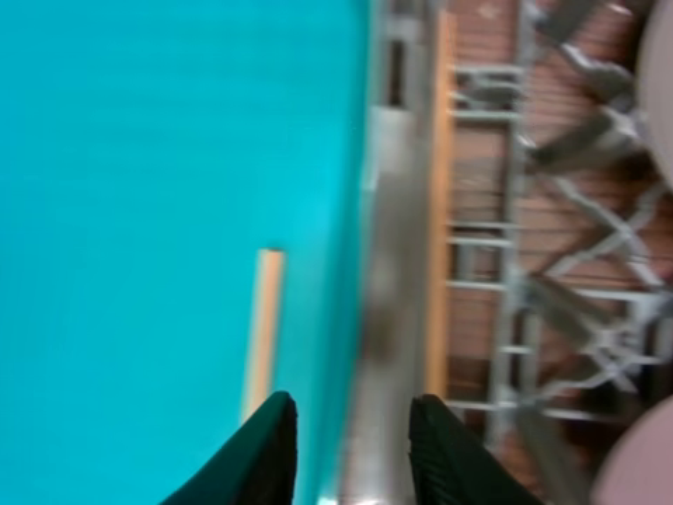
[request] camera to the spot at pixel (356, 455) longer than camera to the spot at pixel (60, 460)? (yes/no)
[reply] No.
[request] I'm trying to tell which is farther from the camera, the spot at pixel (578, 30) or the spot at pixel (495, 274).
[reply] The spot at pixel (495, 274).
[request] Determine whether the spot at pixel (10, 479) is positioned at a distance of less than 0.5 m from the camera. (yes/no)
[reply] Yes.
